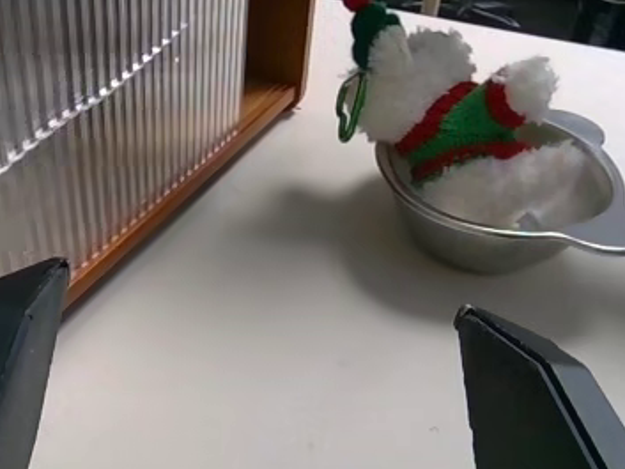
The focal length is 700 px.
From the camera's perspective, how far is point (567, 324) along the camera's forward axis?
30.5cm

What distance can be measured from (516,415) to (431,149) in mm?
246

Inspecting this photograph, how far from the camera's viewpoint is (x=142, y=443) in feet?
0.73

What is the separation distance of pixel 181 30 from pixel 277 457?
0.17 m

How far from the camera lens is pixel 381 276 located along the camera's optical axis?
1.038 ft

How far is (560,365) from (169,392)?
177 millimetres

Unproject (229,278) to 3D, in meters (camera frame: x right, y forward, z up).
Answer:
(-0.036, 0.301, -0.019)

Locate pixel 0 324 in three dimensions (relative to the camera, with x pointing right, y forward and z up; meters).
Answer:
(-0.037, 0.078, -0.011)

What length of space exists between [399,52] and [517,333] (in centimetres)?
24.5

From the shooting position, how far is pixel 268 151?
1.315 ft

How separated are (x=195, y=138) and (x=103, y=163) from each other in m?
0.08

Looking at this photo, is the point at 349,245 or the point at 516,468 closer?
the point at 516,468

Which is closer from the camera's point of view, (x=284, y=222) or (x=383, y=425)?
(x=383, y=425)

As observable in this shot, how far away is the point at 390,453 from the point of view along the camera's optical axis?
0.764 ft

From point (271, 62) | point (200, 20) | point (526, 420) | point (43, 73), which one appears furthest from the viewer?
point (271, 62)

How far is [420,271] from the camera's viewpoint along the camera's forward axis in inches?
12.76

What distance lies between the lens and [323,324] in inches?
11.20

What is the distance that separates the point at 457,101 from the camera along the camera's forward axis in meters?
0.33

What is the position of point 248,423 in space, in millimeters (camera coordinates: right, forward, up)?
(-22, 235, -65)

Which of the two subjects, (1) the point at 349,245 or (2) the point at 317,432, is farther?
(1) the point at 349,245

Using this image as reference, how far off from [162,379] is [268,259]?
3.47 inches

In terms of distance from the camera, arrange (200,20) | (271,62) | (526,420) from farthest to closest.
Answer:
1. (271,62)
2. (200,20)
3. (526,420)

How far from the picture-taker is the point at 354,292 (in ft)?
1.00
